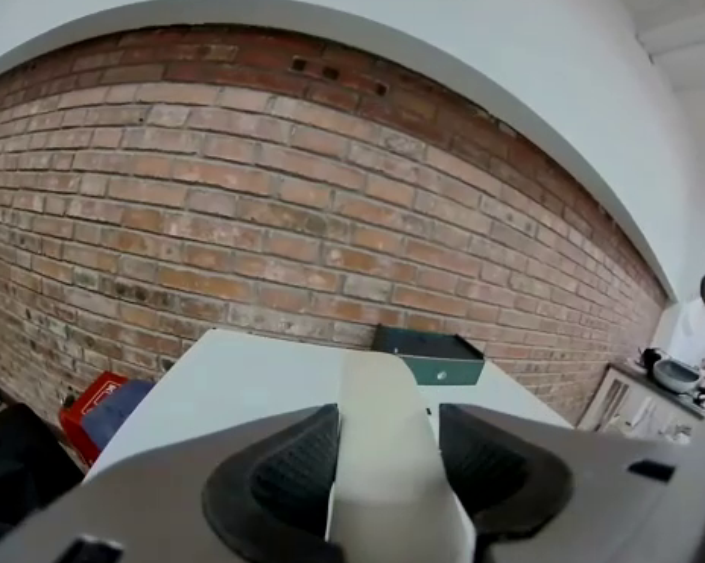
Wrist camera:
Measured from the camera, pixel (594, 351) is 30.9 inches away.
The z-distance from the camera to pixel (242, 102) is 16.6 inches.
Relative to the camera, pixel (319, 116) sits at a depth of 17.8 inches.
